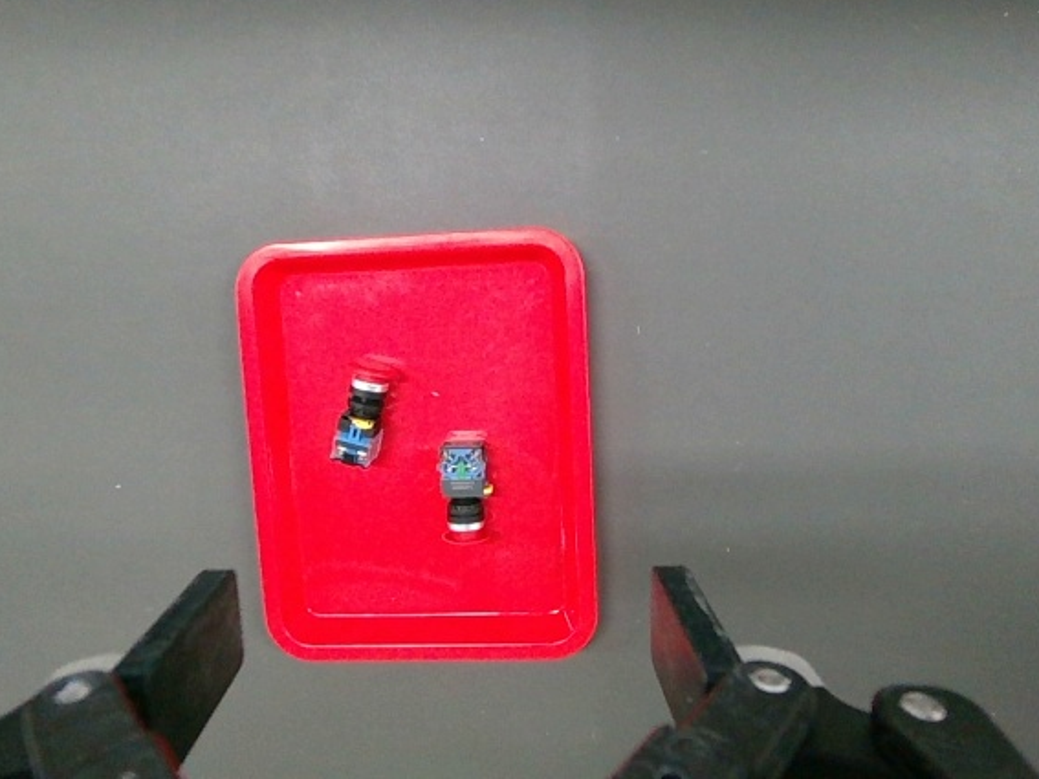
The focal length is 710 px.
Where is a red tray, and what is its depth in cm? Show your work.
Pixel: (367, 576)
Edge pixels: (407, 237), (432, 658)
Apparent span = sqrt((432 - 407)^2 + (658 - 237)^2) = 422 px
Actual span ≈ 33.5 cm
Distance = focal length * actual span / apparent span = 710 * 33.5 / 422 = 56.4 cm
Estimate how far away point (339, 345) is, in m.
0.57
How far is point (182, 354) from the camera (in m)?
0.58
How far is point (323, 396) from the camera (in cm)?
57.6
